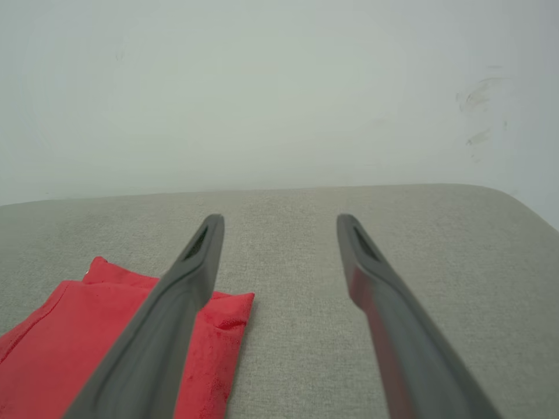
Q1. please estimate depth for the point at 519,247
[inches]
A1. About 13.4 in

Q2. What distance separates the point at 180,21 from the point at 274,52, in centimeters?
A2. About 19.7 cm

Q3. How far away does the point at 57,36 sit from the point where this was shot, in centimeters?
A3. About 58.2 cm

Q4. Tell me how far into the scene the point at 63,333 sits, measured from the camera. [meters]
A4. About 0.252 m

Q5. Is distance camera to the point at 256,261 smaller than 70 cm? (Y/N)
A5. Y

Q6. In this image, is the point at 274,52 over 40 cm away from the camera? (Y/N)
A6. Y

